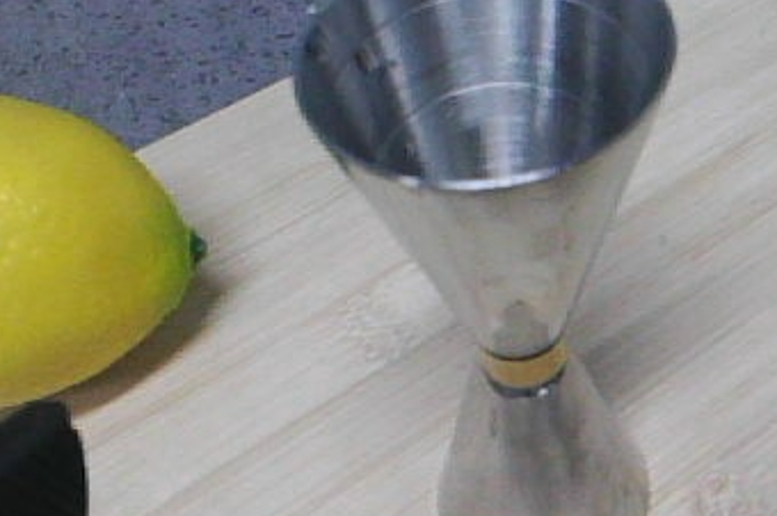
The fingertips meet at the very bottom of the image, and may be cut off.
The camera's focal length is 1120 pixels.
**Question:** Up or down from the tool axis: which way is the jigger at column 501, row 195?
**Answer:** Up.

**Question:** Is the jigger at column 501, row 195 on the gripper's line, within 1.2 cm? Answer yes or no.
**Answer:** No

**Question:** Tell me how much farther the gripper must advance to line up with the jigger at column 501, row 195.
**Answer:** Approximately 0.018 m.

